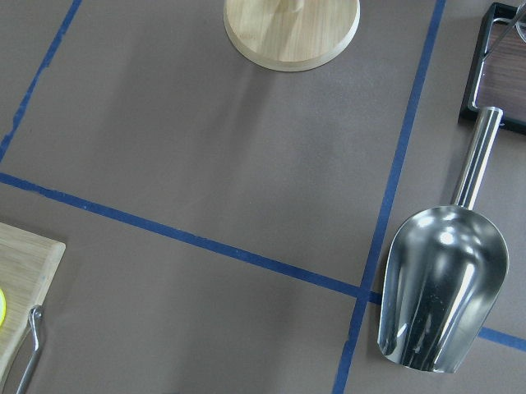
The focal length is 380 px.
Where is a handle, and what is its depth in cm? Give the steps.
Location: (490, 115)
Edge pixels: (462, 206), (492, 107)
Span in pixels = sqrt((492 - 462)^2 + (206 - 107)^2) = 103 px
Physical span ≈ 8.9 cm
Distance = focal length * physical span / span in pixels = 380 * 8.9 / 103 = 32.8 cm
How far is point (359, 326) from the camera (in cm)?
34.9
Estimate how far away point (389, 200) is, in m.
0.38
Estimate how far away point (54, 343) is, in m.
0.35
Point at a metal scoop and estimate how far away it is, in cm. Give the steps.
Location: (446, 270)
Edge pixels: (408, 219), (507, 260)
Span in pixels = sqrt((507 - 408)^2 + (260 - 219)^2) = 107 px
Physical span ≈ 8.7 cm
Distance = focal length * physical span / span in pixels = 380 * 8.7 / 107 = 30.9 cm
